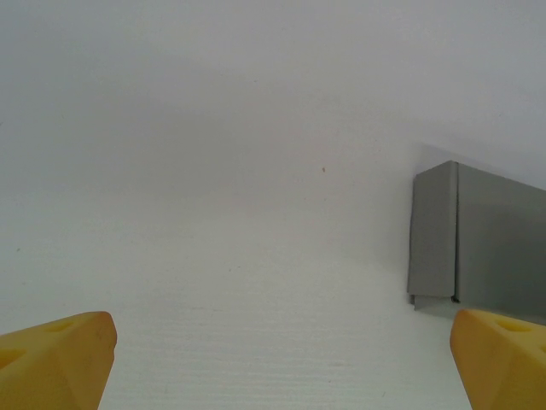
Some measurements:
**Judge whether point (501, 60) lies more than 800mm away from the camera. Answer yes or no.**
No.

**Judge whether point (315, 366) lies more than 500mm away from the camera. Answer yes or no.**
No.

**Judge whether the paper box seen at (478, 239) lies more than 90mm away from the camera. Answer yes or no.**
Yes.

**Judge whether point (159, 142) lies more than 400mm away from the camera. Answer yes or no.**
No.

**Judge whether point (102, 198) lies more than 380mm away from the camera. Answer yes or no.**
No.

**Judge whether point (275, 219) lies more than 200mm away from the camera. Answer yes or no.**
Yes.

